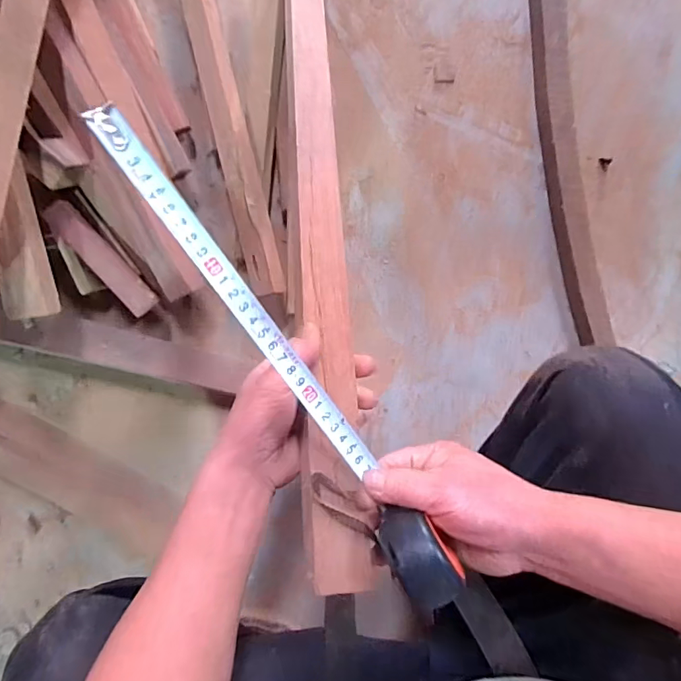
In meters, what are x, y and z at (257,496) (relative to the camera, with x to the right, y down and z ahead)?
(-0.061, 0.115, 0.346)

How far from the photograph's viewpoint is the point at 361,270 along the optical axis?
0.680 m

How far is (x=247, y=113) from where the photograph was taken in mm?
613

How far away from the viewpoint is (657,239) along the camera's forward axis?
0.748m

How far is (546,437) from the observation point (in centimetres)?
36.1

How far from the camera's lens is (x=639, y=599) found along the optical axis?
0.930 ft

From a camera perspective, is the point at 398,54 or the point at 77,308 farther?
the point at 398,54

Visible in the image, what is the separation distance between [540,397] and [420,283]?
0.339 metres

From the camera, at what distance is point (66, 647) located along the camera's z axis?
0.341 meters

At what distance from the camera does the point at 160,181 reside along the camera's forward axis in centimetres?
26.7

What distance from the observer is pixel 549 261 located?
2.366ft

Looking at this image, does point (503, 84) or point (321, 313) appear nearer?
point (321, 313)

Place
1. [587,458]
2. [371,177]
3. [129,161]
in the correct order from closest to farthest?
1. [129,161]
2. [587,458]
3. [371,177]

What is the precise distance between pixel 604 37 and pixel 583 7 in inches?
2.22

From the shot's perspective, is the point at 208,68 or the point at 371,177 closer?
the point at 208,68

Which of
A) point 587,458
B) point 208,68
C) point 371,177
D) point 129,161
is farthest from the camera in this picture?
point 371,177

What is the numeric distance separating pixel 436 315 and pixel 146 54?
508 mm

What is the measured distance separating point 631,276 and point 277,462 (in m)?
0.667

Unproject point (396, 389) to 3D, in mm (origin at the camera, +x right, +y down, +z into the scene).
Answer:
(83, 72, 693)

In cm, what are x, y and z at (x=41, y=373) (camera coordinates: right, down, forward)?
(-39.1, 4.4, 61.6)

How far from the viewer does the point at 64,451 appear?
2.047 ft

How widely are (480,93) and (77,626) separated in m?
0.789

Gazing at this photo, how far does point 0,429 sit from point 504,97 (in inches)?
32.95
